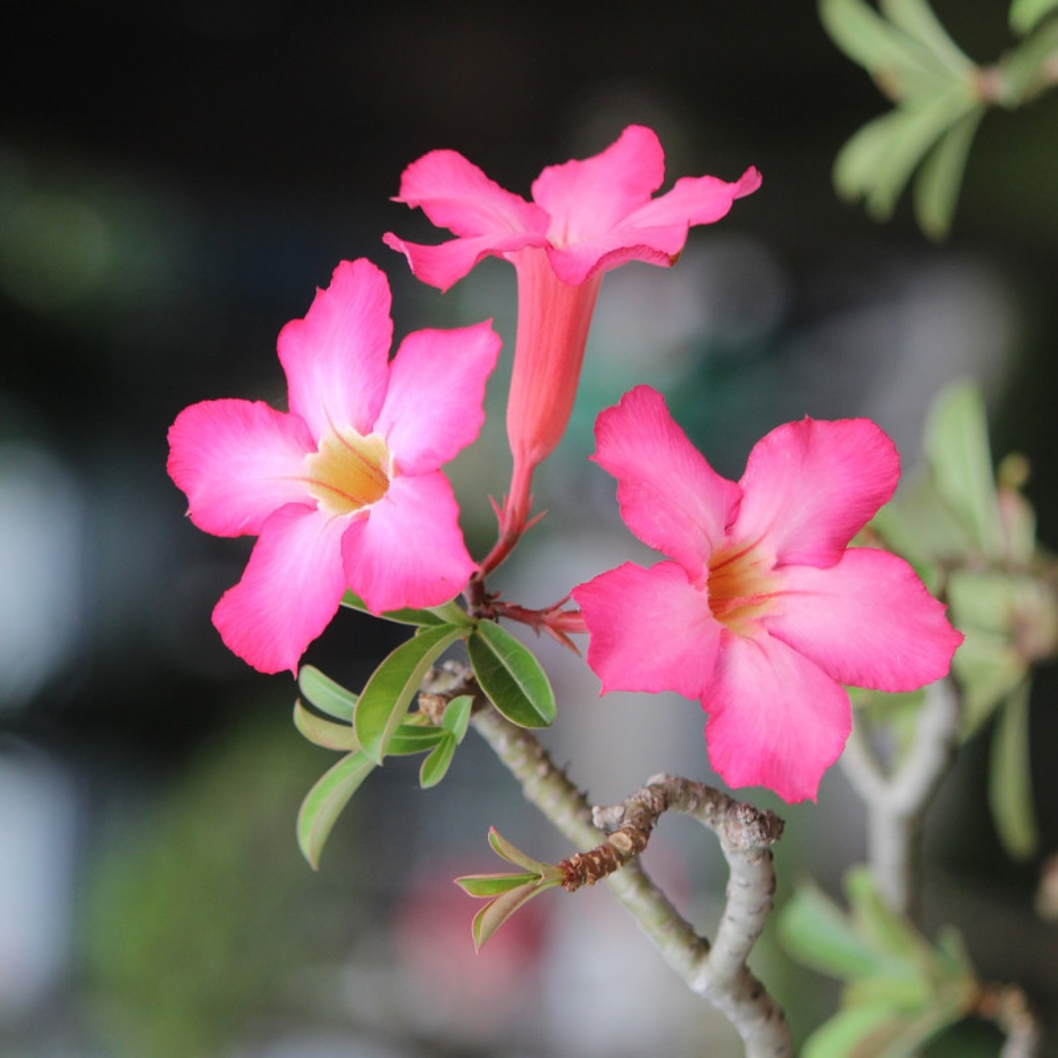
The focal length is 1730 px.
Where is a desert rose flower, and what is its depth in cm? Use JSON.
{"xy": [556, 261], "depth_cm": 25.3}
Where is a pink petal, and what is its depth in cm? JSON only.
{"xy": [866, 622], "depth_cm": 24.7}
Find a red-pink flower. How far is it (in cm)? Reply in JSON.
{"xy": [759, 589], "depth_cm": 25.7}
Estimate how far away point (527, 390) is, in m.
0.281
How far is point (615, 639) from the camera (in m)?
0.238
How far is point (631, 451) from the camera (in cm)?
24.6
